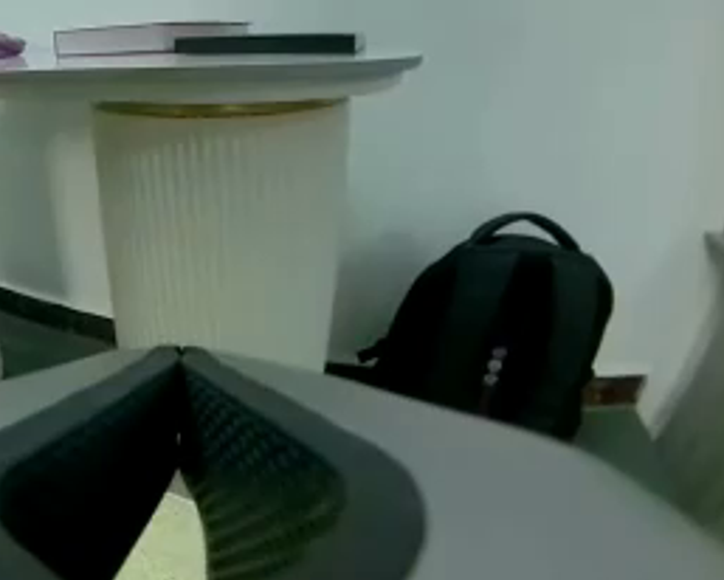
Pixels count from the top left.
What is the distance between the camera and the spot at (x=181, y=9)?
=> 23.0 inches
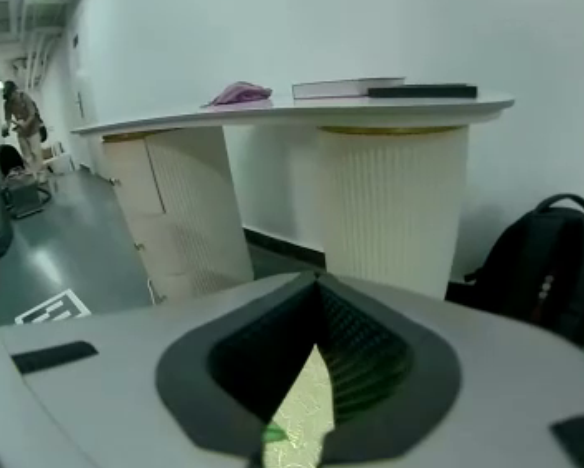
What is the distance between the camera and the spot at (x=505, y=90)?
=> 17.4 inches
